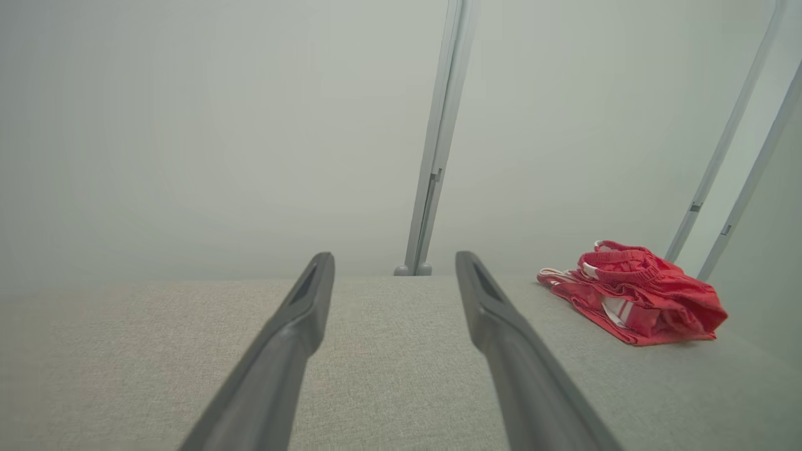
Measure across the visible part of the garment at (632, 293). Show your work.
Actual span ≈ 23.1 cm
Edges: (577, 262), (712, 339)
Span in the image = √((712 − 577)² + (339 − 262)²) = 155 px
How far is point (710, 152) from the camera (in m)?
0.997
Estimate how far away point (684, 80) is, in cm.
85.5
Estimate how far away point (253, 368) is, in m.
0.064
